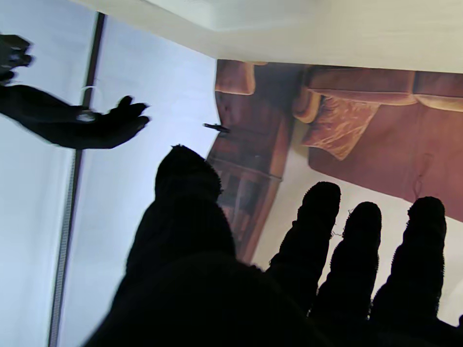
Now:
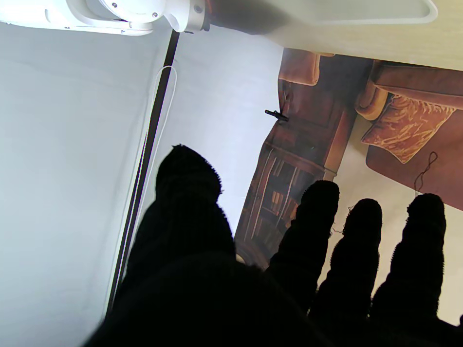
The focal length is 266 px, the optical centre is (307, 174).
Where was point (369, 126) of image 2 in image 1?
[306, 129]
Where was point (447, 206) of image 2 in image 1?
[382, 194]
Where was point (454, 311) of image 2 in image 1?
hidden
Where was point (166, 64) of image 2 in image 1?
[87, 85]
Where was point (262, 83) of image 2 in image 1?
[199, 97]
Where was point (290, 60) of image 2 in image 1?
[224, 71]
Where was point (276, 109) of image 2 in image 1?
[216, 122]
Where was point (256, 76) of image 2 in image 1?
[192, 90]
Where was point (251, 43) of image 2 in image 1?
[182, 58]
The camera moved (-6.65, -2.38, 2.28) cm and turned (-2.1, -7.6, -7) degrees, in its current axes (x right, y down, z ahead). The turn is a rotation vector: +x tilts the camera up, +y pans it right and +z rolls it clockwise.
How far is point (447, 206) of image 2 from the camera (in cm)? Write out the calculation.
Match in image 1: (382, 194)
Lens distortion: small
Corrected for the turn = (382, 194) rotated by (2.1, 7.6, 7) degrees = (419, 197)
Parallax in x = 419 - 447 = -28 px
Pixels from centre = 419 - 307 = 112 px
Depth = (focal length · move right - pixels from centre · move ahead) / parallax = (266 · (-6.65) - 112 · 2.28) / (-28) = (-1768.9 - 255.36) / (-28) = -2024.26 / (-28) = 72.3 cm
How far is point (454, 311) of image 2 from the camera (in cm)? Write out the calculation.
Match in image 1: hidden, so can't triangulate
Depth ≈ 69.2 cm
